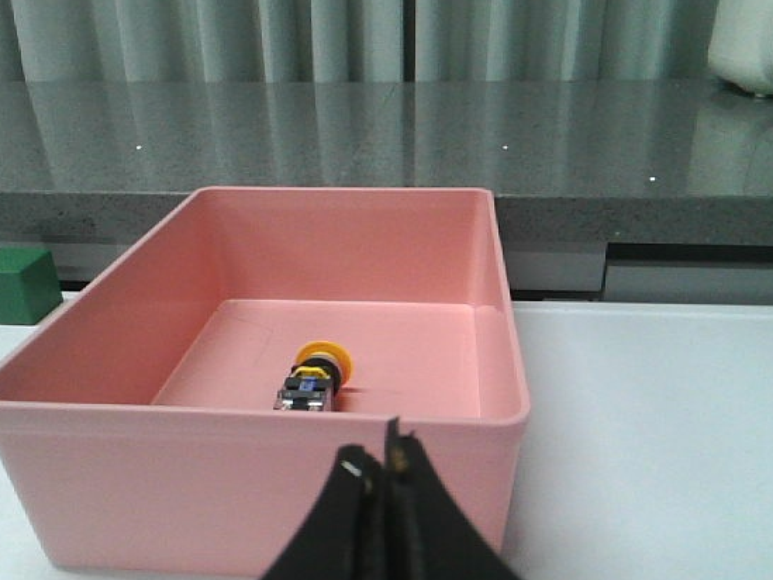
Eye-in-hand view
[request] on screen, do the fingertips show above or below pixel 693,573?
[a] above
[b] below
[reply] a
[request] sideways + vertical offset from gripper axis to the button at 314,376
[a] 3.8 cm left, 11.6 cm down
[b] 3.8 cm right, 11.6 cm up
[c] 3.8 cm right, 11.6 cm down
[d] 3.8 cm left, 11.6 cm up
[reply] a
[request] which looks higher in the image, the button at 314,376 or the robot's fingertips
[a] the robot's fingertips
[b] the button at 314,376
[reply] b
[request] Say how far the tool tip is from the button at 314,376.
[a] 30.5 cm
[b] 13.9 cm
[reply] a
